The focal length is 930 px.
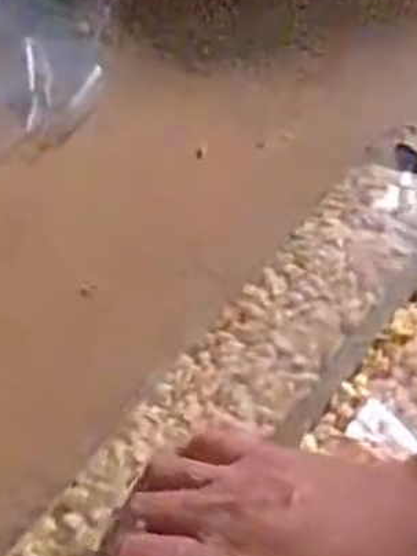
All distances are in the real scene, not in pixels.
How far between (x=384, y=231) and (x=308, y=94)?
7.10 inches

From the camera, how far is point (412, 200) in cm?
54.7

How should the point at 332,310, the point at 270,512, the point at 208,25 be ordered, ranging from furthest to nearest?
the point at 208,25 > the point at 332,310 > the point at 270,512

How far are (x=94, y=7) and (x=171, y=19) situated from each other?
60 mm

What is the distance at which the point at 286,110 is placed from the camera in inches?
26.33

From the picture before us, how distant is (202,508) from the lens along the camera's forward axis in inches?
14.67

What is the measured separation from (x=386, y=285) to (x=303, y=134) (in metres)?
0.183

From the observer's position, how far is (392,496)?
1.203ft

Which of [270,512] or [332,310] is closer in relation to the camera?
[270,512]

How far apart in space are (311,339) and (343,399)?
3.7cm

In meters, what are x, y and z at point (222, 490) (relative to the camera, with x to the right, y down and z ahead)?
(0.005, 0.087, 0.379)

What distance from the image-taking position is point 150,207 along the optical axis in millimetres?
634

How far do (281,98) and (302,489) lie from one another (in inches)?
14.58

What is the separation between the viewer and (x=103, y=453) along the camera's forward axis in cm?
46.2

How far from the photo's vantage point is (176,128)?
65.5 centimetres

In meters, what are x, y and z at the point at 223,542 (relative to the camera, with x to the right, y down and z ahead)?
(0.006, 0.102, 0.357)

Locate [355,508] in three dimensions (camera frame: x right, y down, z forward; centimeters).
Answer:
(5.6, 8.9, 36.4)

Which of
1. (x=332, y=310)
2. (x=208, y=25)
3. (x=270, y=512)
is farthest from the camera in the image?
(x=208, y=25)

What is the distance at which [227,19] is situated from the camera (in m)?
0.731

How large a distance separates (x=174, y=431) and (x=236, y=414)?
0.107ft

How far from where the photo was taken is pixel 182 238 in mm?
627

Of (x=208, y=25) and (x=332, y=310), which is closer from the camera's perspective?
(x=332, y=310)
